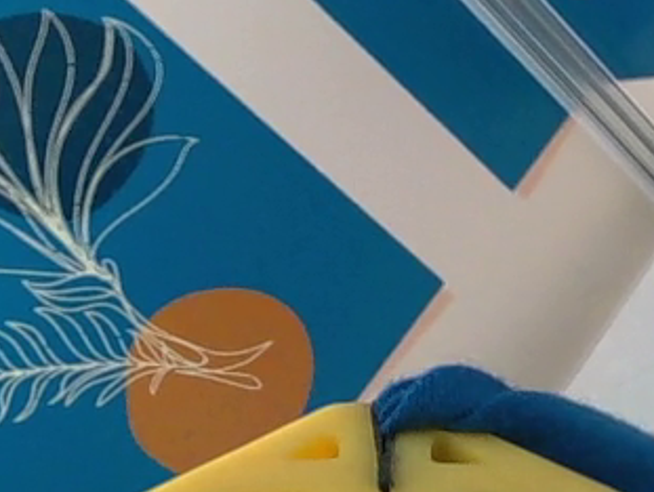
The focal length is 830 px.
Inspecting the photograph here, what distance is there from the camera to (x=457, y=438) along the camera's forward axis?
84 millimetres

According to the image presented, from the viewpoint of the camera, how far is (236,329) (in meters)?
0.708

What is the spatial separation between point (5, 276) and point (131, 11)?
0.742 feet

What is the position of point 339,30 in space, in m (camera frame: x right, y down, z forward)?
(0.011, -0.188, 0.706)

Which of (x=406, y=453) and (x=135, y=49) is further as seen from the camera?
(x=135, y=49)

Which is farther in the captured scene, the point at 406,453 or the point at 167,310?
the point at 167,310

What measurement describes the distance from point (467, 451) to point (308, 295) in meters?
0.644

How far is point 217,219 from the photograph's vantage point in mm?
693

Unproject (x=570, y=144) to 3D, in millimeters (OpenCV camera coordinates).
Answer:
(238, -100, 788)

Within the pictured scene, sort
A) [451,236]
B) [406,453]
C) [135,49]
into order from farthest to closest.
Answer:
[451,236] → [135,49] → [406,453]

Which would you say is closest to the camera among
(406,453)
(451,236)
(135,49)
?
(406,453)

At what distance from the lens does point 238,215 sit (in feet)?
2.289

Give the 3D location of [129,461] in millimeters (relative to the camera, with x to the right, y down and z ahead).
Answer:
(-157, 170, 693)

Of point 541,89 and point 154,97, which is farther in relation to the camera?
point 541,89

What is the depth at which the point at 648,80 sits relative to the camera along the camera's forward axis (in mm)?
714

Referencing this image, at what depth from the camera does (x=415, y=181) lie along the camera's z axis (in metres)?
0.743

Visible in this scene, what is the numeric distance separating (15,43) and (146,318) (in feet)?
0.778

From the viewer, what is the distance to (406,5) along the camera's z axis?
0.721 m

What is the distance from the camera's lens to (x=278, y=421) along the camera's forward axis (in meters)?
0.728

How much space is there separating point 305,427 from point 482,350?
71.8cm

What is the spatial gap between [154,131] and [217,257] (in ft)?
0.380

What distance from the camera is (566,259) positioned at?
0.802 meters

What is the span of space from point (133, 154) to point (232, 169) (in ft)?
0.264
